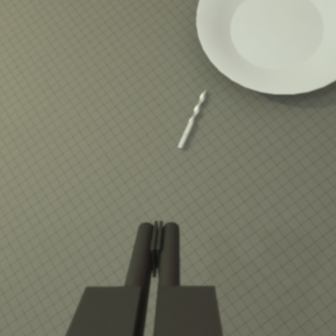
Give the depth of the spot at pixel column 41, row 153 relative to the camera. Answer: Roughly 307 mm.
Tell me how far it is between the plate at pixel column 285, row 26 and the spot at pixel column 140, row 180. Answer: Roughly 252 mm.
What depth would a depth sensor at the camera report for the plate at pixel column 285, row 26? Answer: Roughly 295 mm.
Find the depth of the spot at pixel column 140, row 180. Answer: Roughly 287 mm.
Based on this photo, what's the distance between the spot at pixel column 70, row 237 and the spot at pixel column 41, row 153? Answer: Roughly 109 mm.
Depth reading at the spot at pixel column 70, row 237? Answer: Roughly 285 mm.
Compute the depth of the spot at pixel column 145, row 214 in camera coordinates. Answer: Roughly 279 mm.
How much distance separates the camera from the spot at pixel column 92, row 96? Answer: Roughly 313 mm.
